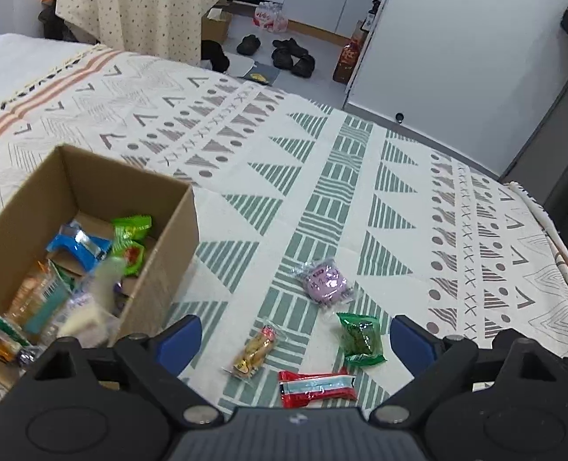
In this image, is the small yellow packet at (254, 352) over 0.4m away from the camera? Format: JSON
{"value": false}
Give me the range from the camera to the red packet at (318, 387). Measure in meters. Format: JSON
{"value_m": 0.243}
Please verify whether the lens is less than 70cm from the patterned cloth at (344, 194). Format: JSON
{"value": true}
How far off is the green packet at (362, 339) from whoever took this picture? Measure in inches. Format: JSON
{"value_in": 10.5}
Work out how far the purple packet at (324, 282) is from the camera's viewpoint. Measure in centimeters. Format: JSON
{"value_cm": 31.0}
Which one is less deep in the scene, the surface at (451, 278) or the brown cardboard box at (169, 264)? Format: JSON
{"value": "brown cardboard box at (169, 264)"}
